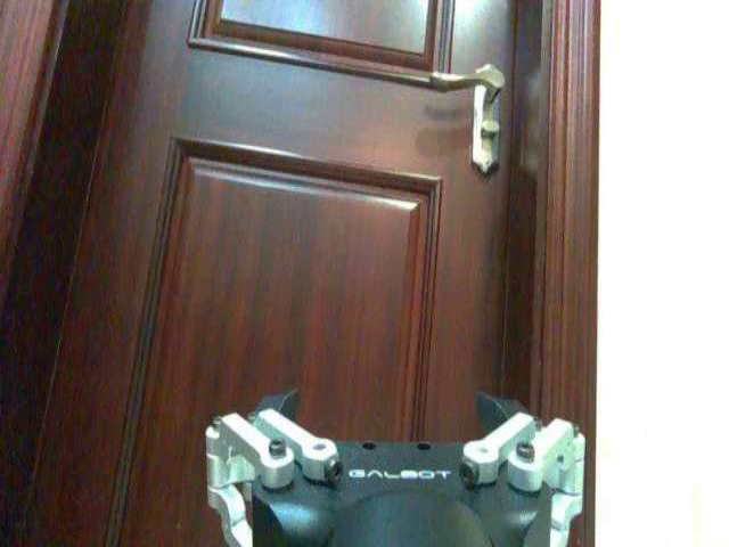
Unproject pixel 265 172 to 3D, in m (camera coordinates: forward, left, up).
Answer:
(0.610, 0.170, 0.130)

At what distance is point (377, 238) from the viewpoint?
1.979 feet

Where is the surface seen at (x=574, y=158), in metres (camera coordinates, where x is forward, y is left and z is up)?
(0.516, -0.290, 0.125)

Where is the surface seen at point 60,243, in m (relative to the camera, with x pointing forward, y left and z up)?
(0.544, 0.456, 0.038)

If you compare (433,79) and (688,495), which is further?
(433,79)

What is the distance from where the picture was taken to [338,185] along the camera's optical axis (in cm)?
61.2

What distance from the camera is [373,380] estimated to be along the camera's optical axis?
57.3cm

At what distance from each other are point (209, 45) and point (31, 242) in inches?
13.75

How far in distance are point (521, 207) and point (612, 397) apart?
23.3 centimetres

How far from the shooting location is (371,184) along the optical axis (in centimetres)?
61.4

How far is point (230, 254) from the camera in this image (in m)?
0.591

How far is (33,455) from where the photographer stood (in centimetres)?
52.5

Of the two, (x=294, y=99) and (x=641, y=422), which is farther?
(x=294, y=99)

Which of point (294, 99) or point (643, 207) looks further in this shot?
point (294, 99)

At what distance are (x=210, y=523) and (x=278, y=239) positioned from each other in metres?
0.332

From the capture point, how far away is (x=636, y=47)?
0.557 metres

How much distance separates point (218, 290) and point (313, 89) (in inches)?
11.74

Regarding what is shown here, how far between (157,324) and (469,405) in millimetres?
493

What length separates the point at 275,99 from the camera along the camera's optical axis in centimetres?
62.7

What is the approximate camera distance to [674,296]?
505 millimetres

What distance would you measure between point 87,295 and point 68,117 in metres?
0.199
